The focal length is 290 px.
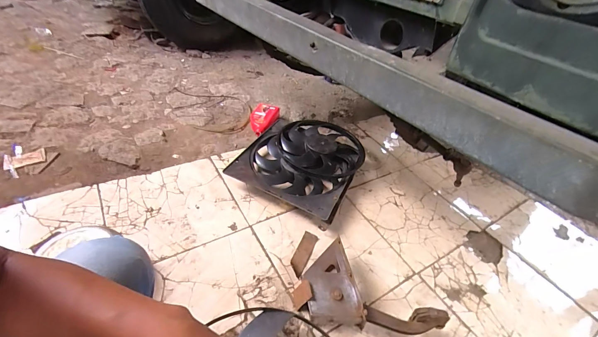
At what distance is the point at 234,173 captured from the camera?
1020 mm

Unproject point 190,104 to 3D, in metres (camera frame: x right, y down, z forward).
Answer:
(-0.517, -0.304, 1.360)

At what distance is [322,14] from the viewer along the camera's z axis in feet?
3.522

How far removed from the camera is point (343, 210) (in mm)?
1077

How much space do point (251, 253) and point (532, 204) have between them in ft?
3.861

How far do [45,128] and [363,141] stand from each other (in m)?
1.297

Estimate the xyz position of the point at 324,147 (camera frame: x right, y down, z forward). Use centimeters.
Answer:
(10.4, -8.3, 115.4)

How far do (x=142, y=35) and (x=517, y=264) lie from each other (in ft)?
6.937

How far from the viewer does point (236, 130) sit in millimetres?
1317

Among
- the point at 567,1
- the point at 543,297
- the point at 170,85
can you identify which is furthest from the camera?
the point at 170,85

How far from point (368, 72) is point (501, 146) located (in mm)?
322

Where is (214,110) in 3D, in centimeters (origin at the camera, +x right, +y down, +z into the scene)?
(-42.0, -28.9, 141.9)

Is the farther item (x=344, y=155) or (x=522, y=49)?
(x=344, y=155)

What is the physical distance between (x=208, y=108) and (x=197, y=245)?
774 millimetres

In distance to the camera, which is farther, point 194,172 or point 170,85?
point 170,85

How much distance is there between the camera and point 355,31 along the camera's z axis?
104.2 centimetres

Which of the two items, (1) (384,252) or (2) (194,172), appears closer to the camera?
(1) (384,252)

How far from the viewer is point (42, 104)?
1.103m

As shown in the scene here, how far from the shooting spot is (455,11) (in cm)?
72.3

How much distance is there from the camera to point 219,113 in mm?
1416

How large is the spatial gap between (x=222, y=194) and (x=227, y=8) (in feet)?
2.057

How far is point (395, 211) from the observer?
1122mm

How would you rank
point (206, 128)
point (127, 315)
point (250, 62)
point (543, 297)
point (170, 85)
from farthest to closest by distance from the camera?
point (250, 62), point (170, 85), point (206, 128), point (543, 297), point (127, 315)
